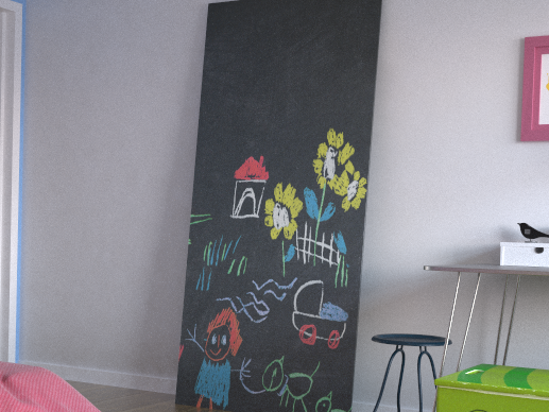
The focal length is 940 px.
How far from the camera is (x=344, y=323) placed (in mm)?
4221

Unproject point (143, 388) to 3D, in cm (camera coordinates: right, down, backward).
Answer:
(-70, 97, -498)

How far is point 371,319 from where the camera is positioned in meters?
4.36

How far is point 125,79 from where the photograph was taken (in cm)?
514

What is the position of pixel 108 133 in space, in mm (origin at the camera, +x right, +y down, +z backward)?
(-903, -393, -5180)

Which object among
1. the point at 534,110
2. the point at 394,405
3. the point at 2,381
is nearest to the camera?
the point at 2,381

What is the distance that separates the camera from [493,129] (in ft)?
13.5

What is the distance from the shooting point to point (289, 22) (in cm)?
459

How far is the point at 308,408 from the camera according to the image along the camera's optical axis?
4.25 metres

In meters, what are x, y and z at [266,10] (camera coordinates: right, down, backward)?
(-0.04, -0.95, -4.67)

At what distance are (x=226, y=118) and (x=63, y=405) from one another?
2.31m

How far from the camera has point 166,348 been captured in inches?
194

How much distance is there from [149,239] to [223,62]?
40.1 inches

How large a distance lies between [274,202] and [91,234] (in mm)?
1253

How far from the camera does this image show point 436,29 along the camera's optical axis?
14.0ft

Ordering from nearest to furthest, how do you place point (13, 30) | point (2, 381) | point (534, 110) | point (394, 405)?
point (2, 381), point (534, 110), point (394, 405), point (13, 30)

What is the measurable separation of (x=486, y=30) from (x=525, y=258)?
40.8 inches

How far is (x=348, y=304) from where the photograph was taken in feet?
13.8

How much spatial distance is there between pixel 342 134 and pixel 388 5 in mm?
624

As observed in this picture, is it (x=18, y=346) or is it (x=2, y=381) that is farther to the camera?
(x=18, y=346)

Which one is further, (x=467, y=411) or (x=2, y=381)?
(x=467, y=411)

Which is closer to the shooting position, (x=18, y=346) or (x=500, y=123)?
(x=500, y=123)

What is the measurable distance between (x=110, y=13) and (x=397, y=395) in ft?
8.74
